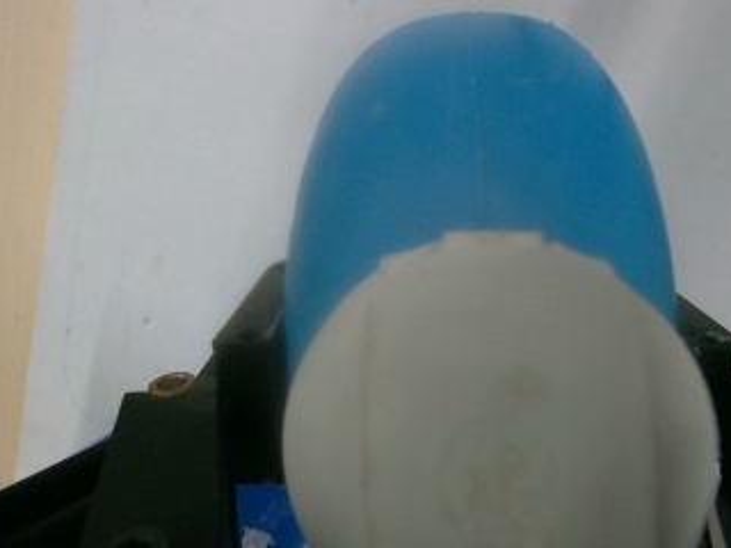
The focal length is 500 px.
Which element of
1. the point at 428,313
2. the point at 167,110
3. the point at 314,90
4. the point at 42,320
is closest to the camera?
the point at 428,313

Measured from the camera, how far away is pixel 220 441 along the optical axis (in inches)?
2.58

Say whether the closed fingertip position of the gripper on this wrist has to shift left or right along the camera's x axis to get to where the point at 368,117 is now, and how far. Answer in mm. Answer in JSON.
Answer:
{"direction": "left", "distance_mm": 18}

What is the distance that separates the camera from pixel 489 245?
0.062m

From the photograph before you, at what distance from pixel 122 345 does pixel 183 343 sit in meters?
0.051

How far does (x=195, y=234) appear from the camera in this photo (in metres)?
0.358

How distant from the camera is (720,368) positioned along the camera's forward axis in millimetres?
73

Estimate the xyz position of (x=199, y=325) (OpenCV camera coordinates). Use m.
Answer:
(-0.119, 0.037, 0.369)

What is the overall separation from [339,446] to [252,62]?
0.322m

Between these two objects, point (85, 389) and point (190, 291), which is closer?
point (190, 291)

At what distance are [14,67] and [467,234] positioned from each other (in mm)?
441

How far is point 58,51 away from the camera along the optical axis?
36.8 cm

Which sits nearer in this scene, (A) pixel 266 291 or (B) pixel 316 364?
(B) pixel 316 364

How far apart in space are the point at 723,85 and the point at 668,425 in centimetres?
30.4

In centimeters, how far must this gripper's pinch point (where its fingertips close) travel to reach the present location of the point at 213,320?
28.4

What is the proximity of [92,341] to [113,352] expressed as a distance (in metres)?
0.018

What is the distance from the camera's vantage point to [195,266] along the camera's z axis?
14.25 inches

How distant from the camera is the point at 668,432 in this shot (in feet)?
0.177

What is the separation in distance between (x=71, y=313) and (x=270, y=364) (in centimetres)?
37.5

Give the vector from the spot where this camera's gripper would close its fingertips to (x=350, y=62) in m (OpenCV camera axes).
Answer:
(-0.028, -0.142, 0.203)

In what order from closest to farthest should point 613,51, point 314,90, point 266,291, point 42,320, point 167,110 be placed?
point 266,291
point 613,51
point 314,90
point 167,110
point 42,320

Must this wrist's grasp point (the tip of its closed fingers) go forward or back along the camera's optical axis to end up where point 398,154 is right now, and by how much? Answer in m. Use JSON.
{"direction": "back", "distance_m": 0.039}

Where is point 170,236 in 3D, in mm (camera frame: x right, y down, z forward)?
(-137, -27, 363)

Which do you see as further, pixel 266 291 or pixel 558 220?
pixel 266 291

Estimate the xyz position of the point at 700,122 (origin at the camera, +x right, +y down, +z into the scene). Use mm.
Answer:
(197, -90, 276)

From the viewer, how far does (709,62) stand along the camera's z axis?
27.0cm

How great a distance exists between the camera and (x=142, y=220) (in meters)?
0.365
